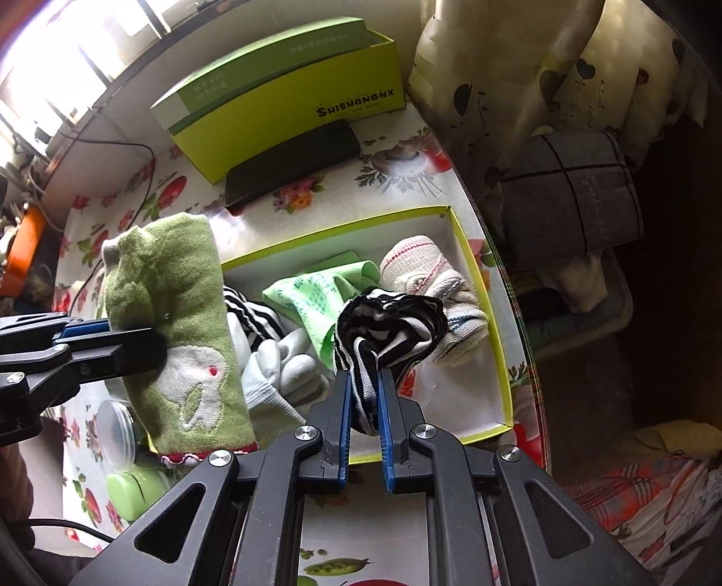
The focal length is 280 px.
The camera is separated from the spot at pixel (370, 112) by 279 mm.
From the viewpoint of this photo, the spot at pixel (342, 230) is 196 mm away.
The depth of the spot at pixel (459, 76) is 219 mm.
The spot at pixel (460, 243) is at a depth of 177 mm.
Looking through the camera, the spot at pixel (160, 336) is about 93 mm away.
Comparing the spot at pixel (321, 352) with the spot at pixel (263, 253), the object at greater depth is the spot at pixel (263, 253).
